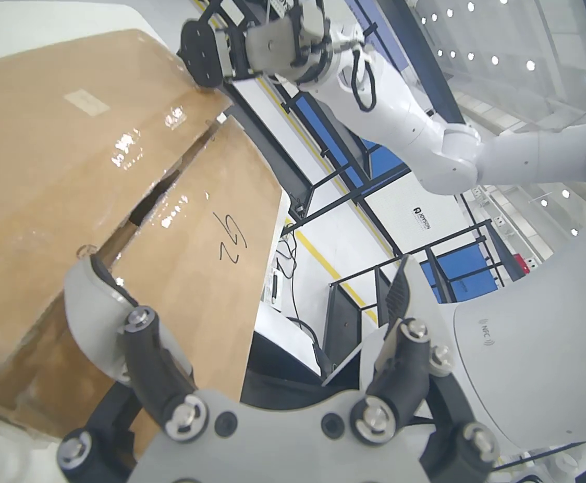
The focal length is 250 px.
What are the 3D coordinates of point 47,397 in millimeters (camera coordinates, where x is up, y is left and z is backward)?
(-65, 102, -90)

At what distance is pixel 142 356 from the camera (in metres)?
0.065

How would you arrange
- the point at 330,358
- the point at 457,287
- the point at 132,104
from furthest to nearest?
the point at 457,287 → the point at 330,358 → the point at 132,104

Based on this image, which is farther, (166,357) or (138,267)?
(138,267)

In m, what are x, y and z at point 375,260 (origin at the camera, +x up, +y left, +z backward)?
(-0.225, -0.958, -2.938)

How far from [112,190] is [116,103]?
81mm

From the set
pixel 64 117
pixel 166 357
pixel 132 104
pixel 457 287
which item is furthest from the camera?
pixel 457 287

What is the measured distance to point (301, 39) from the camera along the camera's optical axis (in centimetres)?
23.1

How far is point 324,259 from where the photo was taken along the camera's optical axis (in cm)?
208.6

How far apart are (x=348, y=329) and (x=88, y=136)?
185.1 cm

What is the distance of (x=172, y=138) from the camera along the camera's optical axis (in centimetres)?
20.7

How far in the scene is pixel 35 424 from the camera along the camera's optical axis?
0.083 metres

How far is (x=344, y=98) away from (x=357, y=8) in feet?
8.698

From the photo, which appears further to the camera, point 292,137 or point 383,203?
point 383,203

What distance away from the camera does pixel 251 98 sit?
2.318m

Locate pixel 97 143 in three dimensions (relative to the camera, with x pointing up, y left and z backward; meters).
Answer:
(0.063, 0.125, -0.150)

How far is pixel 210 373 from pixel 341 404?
0.124 metres

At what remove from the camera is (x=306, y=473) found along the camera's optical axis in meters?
0.048

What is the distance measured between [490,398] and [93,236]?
43.9cm

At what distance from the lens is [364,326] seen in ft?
6.637

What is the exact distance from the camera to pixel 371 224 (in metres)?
3.429

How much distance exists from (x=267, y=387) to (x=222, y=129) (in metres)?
0.655

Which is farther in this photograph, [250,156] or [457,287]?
[457,287]
